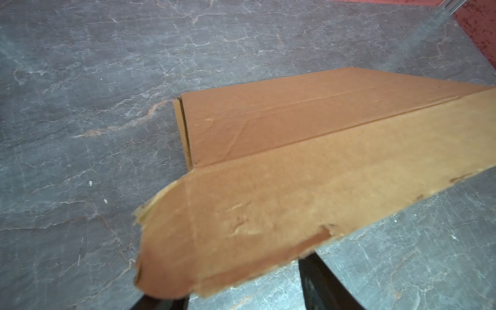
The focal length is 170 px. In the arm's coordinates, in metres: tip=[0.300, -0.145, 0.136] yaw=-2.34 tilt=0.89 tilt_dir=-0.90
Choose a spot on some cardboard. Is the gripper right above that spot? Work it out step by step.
Cardboard: at (405, 147)
Going straight down, the gripper lands at: (244, 254)
Offset right in the picture ≈ 0.083 m
Offset up in the picture ≈ 0.048 m
Picture right, in the arm's axes = (cos(yaw), sin(yaw)) = (cos(-2.34), sin(-2.34)) = (-0.696, -0.718)
Picture up, in the arm's axes = (-sin(yaw), cos(yaw)) = (0.718, -0.696)
Move = offset right × picture right + offset up × picture up = 0.083 × (-0.696, -0.718) + 0.048 × (0.718, -0.696) = (-0.023, -0.093) m
Target = tip + move = (0.300, -0.145) + (-0.023, -0.093) = (0.277, -0.238) m
Distance to move = √((-0.023)² + (-0.093)²) = 0.096 m
Lined up (within 0.02 m)? 0.096 ≥ 0.02, so no
